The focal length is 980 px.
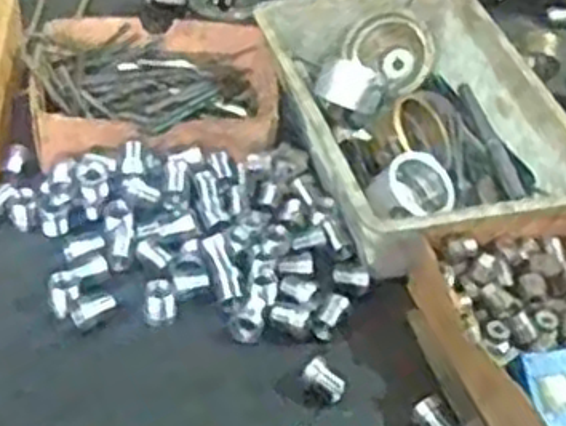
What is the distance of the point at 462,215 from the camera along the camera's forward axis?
1.973ft

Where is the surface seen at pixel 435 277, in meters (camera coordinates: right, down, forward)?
(0.090, 0.038, 0.585)

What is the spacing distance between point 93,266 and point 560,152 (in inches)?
12.57

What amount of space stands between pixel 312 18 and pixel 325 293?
244 mm

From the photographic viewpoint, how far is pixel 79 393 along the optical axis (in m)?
0.559

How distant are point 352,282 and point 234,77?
213 millimetres

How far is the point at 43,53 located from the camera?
705 millimetres

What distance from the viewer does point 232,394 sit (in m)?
0.556

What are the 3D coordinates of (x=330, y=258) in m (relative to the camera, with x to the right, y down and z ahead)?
(0.030, 0.030, 0.644)

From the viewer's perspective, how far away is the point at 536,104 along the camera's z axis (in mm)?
699

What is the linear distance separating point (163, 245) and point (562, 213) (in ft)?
0.848

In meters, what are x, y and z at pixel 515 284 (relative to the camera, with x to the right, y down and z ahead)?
(0.144, 0.044, 0.619)

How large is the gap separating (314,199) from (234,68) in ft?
0.467

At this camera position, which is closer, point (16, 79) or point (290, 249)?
point (290, 249)

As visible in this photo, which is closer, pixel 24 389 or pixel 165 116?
pixel 24 389

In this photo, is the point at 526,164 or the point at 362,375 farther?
the point at 526,164

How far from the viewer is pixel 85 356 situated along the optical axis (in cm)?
57.9

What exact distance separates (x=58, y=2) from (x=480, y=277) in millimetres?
500

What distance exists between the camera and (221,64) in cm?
75.5

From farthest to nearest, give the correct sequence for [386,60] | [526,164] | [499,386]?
[386,60], [526,164], [499,386]

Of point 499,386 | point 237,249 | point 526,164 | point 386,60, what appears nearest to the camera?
point 499,386

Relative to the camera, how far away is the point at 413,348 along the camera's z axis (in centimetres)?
59.9

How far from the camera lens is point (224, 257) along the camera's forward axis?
2.039 ft
